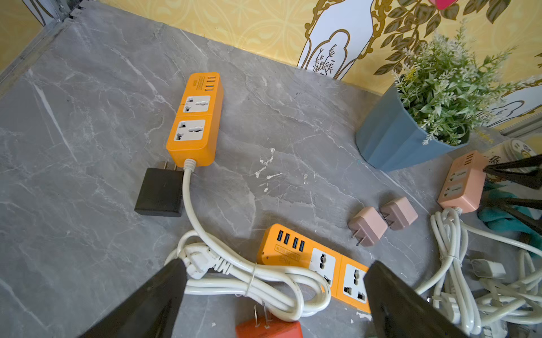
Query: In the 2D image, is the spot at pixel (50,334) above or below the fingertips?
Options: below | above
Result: below
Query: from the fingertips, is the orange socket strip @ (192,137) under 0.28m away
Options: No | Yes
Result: Yes
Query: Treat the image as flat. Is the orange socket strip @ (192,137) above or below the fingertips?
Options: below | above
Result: above
